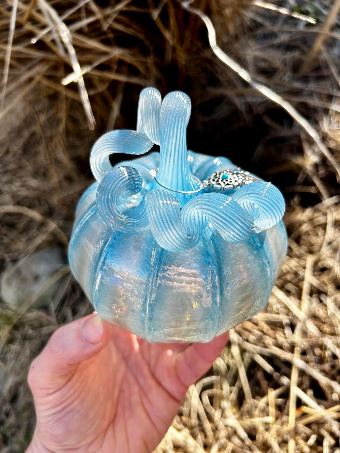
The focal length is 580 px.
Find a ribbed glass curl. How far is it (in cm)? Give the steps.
Location: (172, 183)
Edge pixels: (98, 139), (260, 230)
Apparent size = √((260 - 98)² + (230 - 139)²) = 186 px
Physical size ≈ 10.3 cm
Depth = focal length · physical size / apparent size = 580 · 10.3 / 186 = 32.1 cm
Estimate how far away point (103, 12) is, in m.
0.475
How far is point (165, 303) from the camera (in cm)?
32.8
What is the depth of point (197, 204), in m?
0.306
